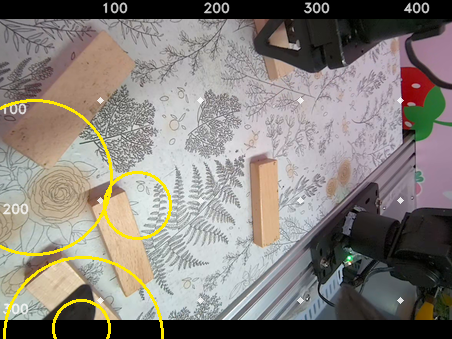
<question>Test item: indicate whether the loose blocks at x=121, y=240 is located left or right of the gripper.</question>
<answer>Left for the loose blocks at x=121, y=240.</answer>
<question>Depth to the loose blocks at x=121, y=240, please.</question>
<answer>I'd say 19.2 centimetres.</answer>
